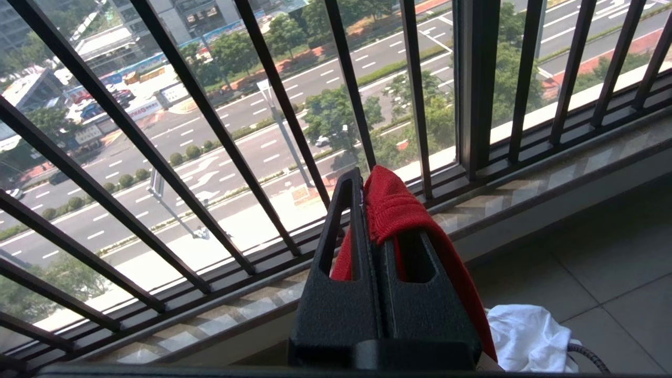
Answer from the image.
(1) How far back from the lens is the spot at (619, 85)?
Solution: Around 981 mm.
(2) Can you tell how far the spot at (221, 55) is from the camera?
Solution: Roughly 568 mm.
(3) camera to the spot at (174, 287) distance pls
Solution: It's roughly 957 mm from the lens.
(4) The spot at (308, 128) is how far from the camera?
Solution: Estimated at 711 mm.
